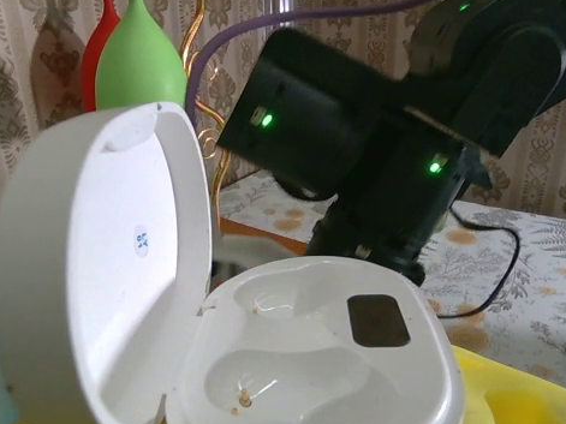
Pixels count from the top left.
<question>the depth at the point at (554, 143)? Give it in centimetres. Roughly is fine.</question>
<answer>68 centimetres</answer>
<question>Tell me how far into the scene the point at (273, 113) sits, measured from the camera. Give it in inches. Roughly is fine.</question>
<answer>8 inches</answer>
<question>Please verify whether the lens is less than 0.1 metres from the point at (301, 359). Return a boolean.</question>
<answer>True</answer>
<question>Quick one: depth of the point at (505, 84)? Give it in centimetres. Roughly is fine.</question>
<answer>19 centimetres</answer>
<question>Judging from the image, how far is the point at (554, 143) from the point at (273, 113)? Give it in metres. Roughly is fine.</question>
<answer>0.63 metres</answer>
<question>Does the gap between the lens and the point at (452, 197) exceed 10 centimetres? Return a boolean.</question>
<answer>True</answer>
